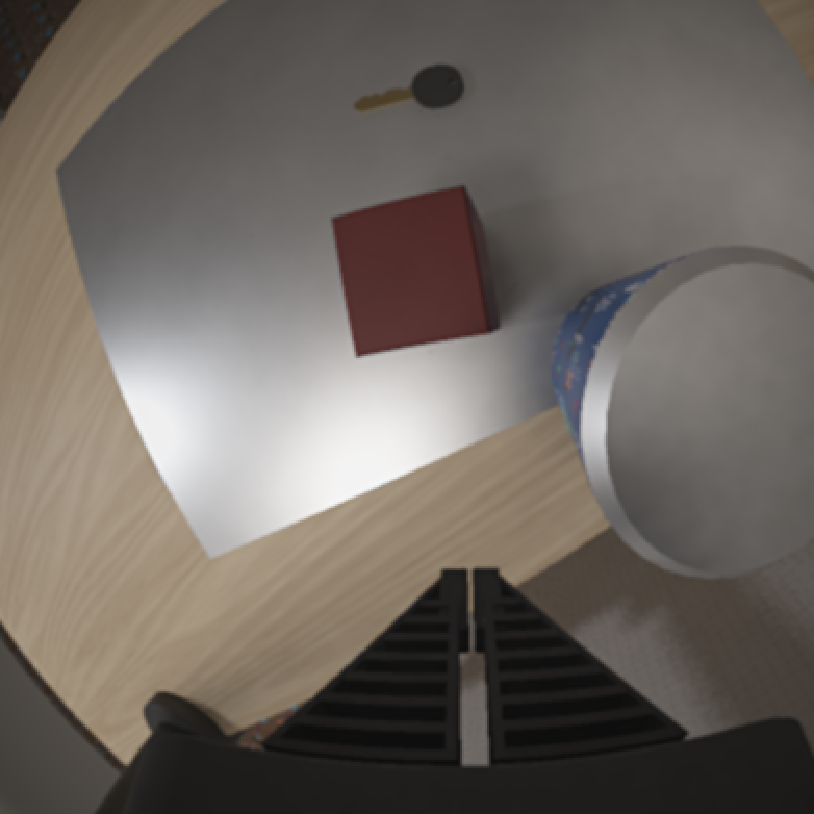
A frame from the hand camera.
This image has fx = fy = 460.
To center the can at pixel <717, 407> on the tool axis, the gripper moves 4.7 centimeters to the right and 5.3 centimeters up.
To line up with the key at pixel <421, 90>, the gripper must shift left.
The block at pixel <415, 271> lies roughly 8.6 centimeters from the fingertips.
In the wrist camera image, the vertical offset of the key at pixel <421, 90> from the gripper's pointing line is 14.1 centimeters up.
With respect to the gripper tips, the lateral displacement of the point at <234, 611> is 14.9 centimeters to the left.
